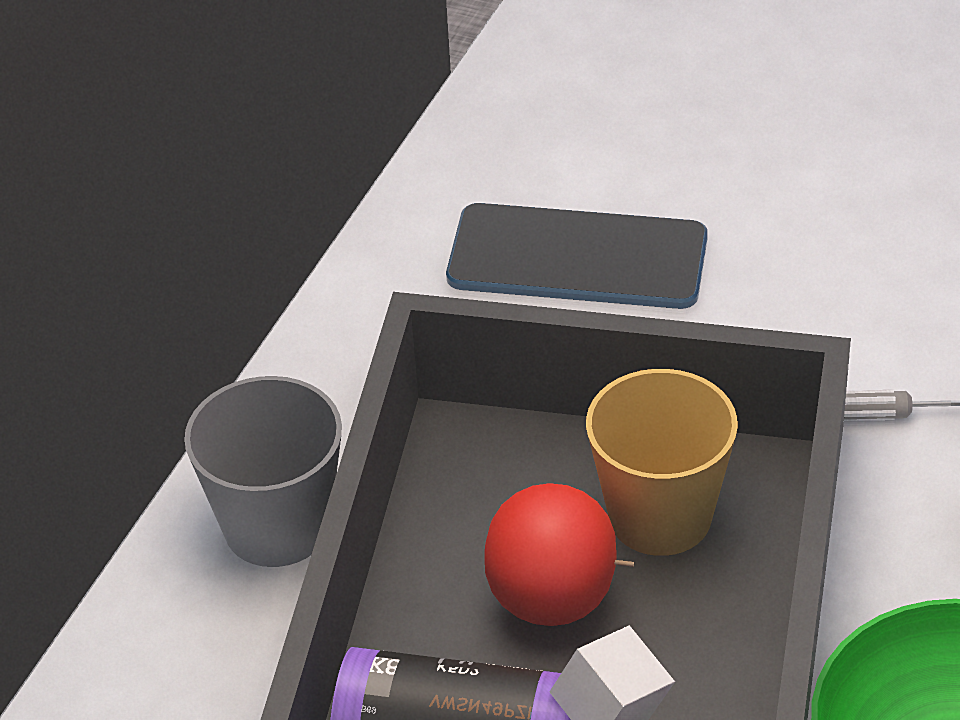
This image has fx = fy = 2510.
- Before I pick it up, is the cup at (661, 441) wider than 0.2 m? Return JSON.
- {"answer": false}
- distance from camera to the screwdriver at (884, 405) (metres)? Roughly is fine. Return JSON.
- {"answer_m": 1.4}
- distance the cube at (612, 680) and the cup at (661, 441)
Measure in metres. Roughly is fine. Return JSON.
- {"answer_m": 0.2}
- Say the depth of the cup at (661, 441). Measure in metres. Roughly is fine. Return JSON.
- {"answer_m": 1.4}
